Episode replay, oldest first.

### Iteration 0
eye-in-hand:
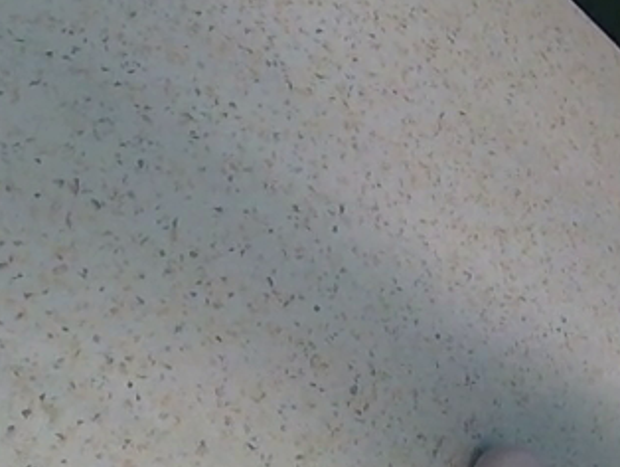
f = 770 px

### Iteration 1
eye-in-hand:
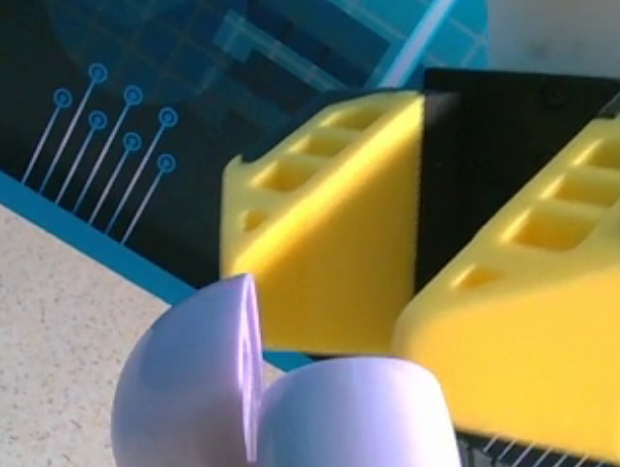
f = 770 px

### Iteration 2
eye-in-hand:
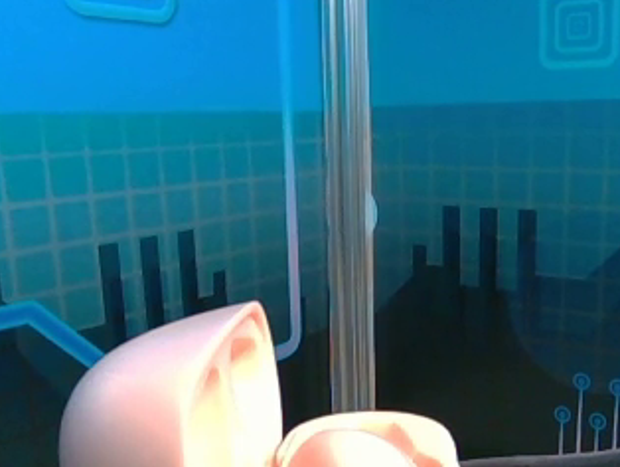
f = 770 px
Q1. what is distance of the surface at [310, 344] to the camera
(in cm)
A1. 87.3 cm

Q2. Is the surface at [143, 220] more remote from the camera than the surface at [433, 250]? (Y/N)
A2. N

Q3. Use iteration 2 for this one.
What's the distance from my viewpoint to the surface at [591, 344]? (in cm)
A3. 73.9 cm

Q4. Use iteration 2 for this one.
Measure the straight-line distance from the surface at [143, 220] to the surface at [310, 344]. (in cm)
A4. 27.7 cm

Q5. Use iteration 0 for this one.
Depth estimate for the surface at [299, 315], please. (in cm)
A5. 32.7 cm

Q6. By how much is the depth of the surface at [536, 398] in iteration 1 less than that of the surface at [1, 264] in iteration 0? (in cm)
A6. 15.7 cm

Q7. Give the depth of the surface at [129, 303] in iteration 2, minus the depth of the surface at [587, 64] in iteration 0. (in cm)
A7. 12.4 cm

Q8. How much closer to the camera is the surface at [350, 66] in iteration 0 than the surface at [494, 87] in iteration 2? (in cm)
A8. 37.6 cm

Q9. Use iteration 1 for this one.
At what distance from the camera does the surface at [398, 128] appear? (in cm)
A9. 15.1 cm

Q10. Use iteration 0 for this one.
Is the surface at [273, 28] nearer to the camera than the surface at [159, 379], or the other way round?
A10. the surface at [159, 379]

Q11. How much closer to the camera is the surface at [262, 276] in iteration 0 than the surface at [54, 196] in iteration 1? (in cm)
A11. 44.5 cm

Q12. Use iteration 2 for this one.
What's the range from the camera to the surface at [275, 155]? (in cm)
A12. 81.0 cm

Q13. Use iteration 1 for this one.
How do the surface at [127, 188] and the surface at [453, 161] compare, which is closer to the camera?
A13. the surface at [453, 161]

